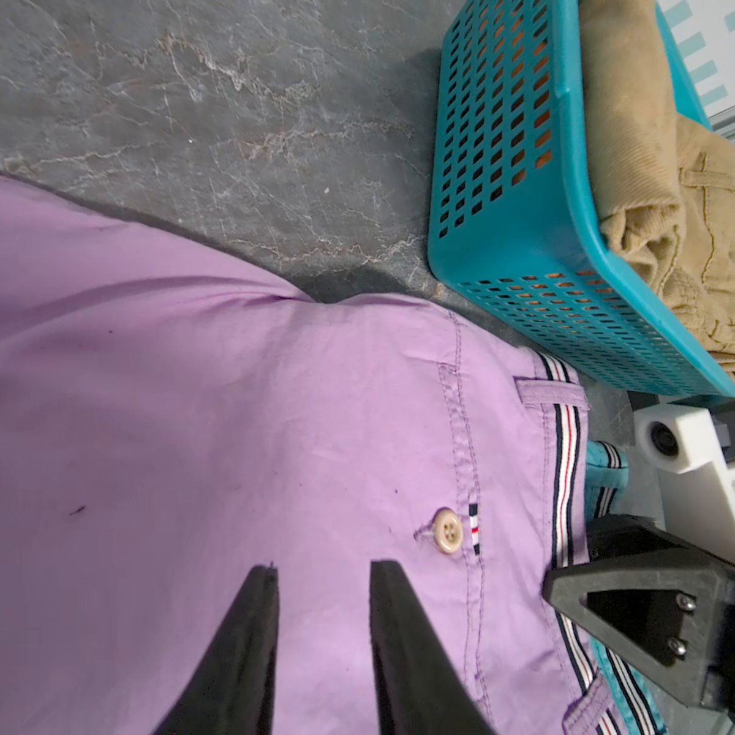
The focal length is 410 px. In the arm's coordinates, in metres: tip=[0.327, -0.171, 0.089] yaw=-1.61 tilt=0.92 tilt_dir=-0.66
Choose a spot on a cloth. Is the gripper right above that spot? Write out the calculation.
Cloth: pixel (49, 417)
Spot straight below the gripper: (215, 549)
Error right in the picture ≈ -0.052 m
Error up in the picture ≈ 0.041 m
Picture right, in the arm's axes = (cos(yaw), sin(yaw)) = (cos(-1.61), sin(-1.61)) = (-0.039, -0.999)
Picture up, in the arm's axes = (-sin(yaw), cos(yaw)) = (0.999, -0.039)
Move = error right · picture right + error up · picture up = -0.052 · (-0.039, -0.999) + 0.041 · (0.999, -0.039) = (0.043, 0.050) m
Goal = tip + move = (0.327, -0.171) + (0.043, 0.050) = (0.370, -0.121) m
Distance to move = √(0.043² + 0.050²) = 0.066 m
Lined up (within 0.02 m)? 0.066 ≥ 0.02, so no
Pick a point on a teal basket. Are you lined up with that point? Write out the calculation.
Teal basket: pixel (519, 251)
Spot straight below the gripper: (215, 549)
Error right in the picture ≈ 0.130 m
Error up in the picture ≈ 0.123 m
Picture right, in the arm's axes = (cos(yaw), sin(yaw)) = (cos(-1.61), sin(-1.61)) = (-0.039, -0.999)
Picture up, in the arm's axes = (-sin(yaw), cos(yaw)) = (0.999, -0.039)
Move = error right · picture right + error up · picture up = 0.130 · (-0.039, -0.999) + 0.123 · (0.999, -0.039) = (0.118, -0.135) m
Goal = tip + move = (0.327, -0.171) + (0.118, -0.135) = (0.445, -0.306) m
Distance to move = √(0.118² + (-0.135)²) = 0.179 m
Lined up (within 0.02 m)? 0.179 ≥ 0.02, so no
